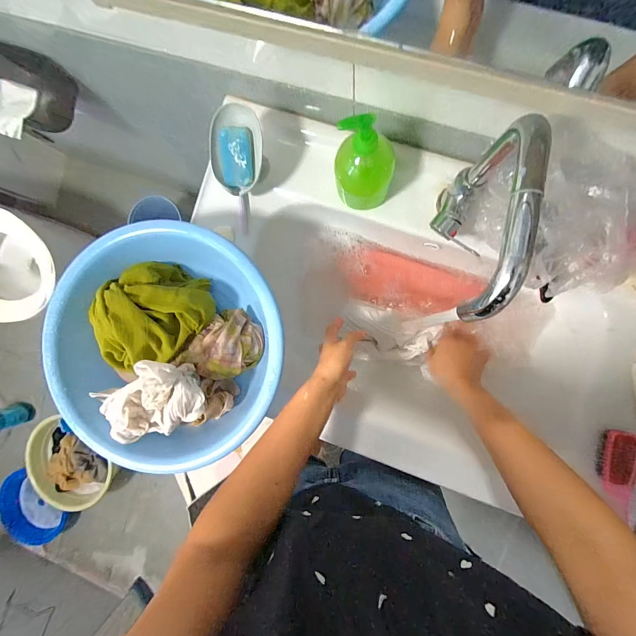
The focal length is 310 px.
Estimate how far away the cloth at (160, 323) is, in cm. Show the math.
Edges: (88, 315), (216, 315)
Physical size ≈ 19.6 cm
Size in pixels = 216 - 88 = 128 px
Depth = focal length * physical size / size in pixels = 310 * 19.6 / 128 = 47.5 cm
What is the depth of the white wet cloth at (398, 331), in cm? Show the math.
Edges: (343, 310), (439, 334)
Physical size ≈ 17.5 cm
Size in pixels = sqrt((439 - 343)^2 + (334 - 310)^2) = 99 px
Depth = focal length * physical size / size in pixels = 310 * 17.5 / 99 = 54.8 cm
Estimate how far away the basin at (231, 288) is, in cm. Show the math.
Edges: (162, 220), (162, 474)
Physical size ≈ 38.5 cm
Size in pixels = 474 - 220 = 254 px
Depth = focal length * physical size / size in pixels = 310 * 38.5 / 254 = 47.0 cm
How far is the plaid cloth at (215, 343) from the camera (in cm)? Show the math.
Edges: (251, 318), (200, 375)
Physical size ≈ 12.0 cm
Size in pixels = sqrt((251 - 200)^2 + (375 - 318)^2) = 76 px
Depth = focal length * physical size / size in pixels = 310 * 12.0 / 76 = 48.9 cm
